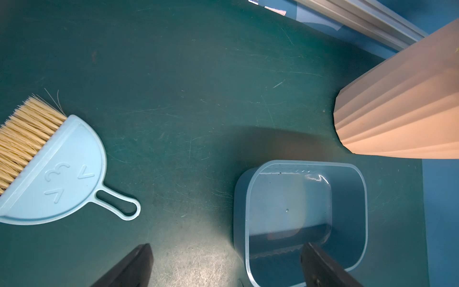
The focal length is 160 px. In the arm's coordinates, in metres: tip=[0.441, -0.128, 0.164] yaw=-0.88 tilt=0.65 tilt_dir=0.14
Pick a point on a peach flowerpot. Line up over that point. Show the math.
Peach flowerpot: at (397, 111)
Going straight down, the gripper lands at: (188, 197)
Error right in the picture ≈ 0.293 m
Error up in the picture ≈ 0.119 m
Picture right, in the arm's axes = (cos(yaw), sin(yaw)) = (cos(-0.88), sin(-0.88)) = (0.637, -0.771)
Picture up, in the arm's axes = (-sin(yaw), cos(yaw)) = (0.771, 0.637)
Move = error right × picture right + error up × picture up = 0.293 × (0.637, -0.771) + 0.119 × (0.771, 0.637) = (0.278, -0.150) m
New position = tip + move = (0.441, -0.128) + (0.278, -0.150) = (0.719, -0.278) m
Length of the move = √(0.278² + (-0.150)²) = 0.316 m
Lined up to begin with (within 0.02 m)? 0.316 ≥ 0.02, so no
